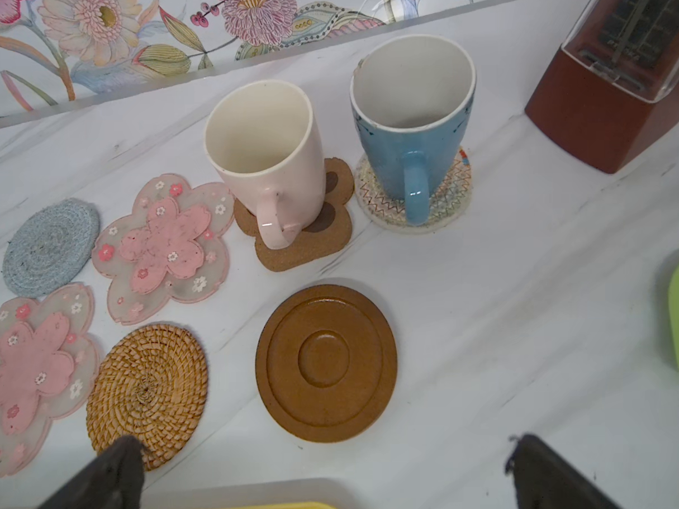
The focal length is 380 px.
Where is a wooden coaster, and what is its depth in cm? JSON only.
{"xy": [327, 346], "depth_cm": 29.2}
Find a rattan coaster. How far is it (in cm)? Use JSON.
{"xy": [148, 396], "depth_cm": 30.7}
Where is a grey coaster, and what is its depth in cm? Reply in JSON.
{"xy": [48, 252], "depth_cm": 39.5}
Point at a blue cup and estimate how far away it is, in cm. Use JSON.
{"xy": [413, 80], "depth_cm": 28.2}
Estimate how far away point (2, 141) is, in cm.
50.0
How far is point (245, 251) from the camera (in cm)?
35.1
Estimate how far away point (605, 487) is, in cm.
22.8
